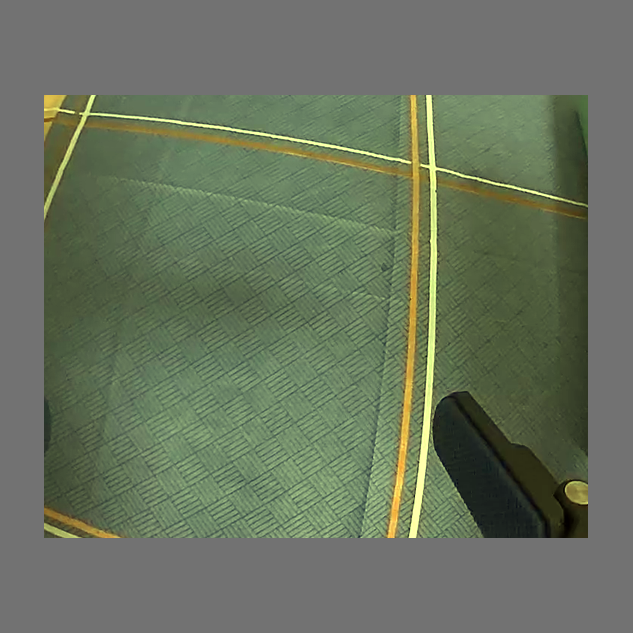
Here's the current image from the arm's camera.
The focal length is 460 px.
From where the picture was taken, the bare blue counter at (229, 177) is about 22.4 cm away.
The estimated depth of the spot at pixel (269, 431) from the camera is 19.4 cm.
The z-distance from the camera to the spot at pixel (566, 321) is 22.0 cm.
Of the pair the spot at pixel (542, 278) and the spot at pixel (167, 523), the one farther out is the spot at pixel (542, 278).
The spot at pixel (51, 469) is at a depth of 17.8 cm.
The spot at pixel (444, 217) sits 22.9 cm from the camera.
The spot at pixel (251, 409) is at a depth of 19.6 cm.
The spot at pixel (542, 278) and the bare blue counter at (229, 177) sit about 17.3 cm from each other.
